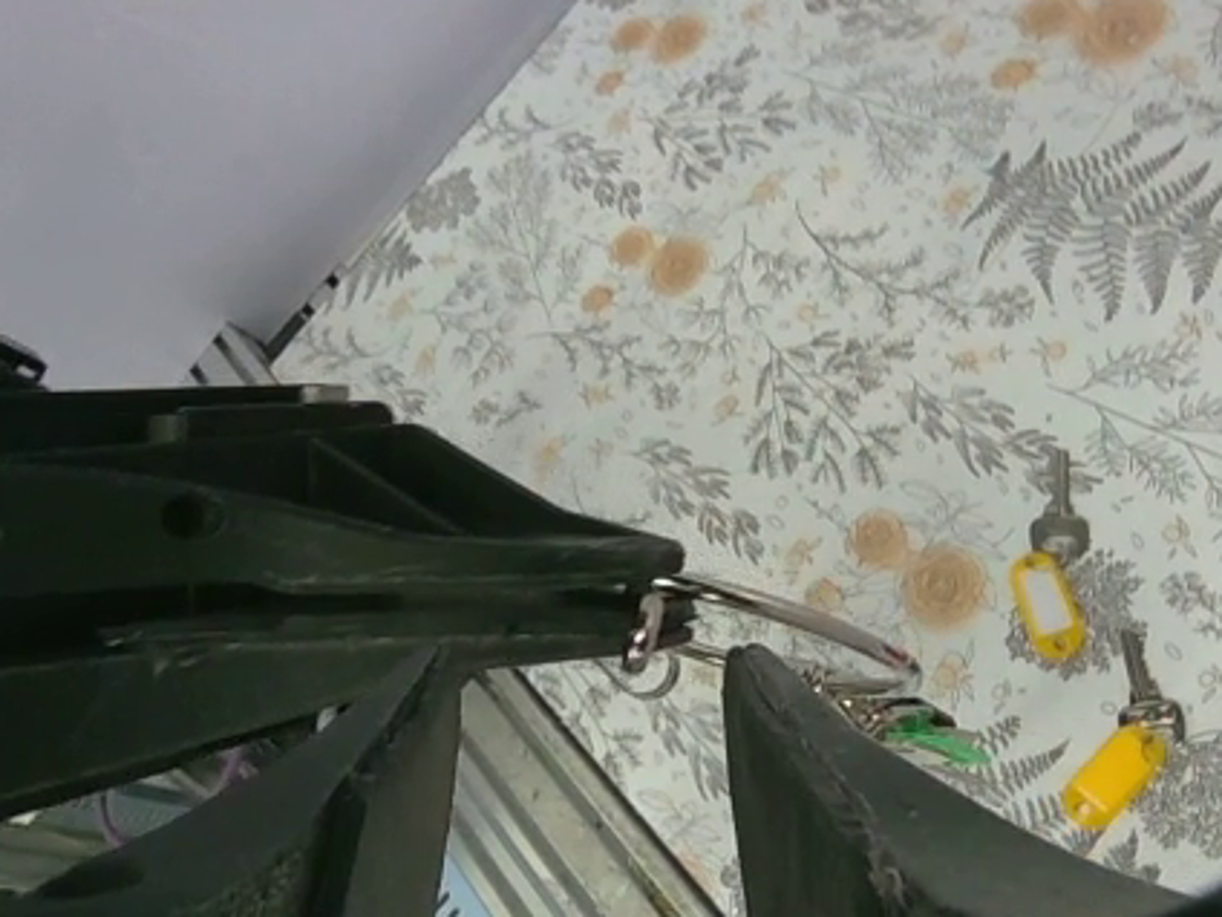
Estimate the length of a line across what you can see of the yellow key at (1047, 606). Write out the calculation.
Actual span ~ 4.9 cm
Endpoints: (1026, 554), (1068, 659)
Span in the image = sqrt((1068 - 1026)**2 + (659 - 554)**2) = 113 px
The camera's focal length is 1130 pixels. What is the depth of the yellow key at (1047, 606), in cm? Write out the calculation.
Distance = focal length * actual span / span in the image = 1130 * 4.9 / 113 = 49.0 cm
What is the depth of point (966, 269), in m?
0.58
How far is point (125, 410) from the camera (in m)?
0.21
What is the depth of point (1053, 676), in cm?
48.6
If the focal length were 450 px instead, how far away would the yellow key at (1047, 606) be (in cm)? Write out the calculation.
Distance = focal length * actual span / span in the image = 450 * 4.9 / 113 = 19.5 cm
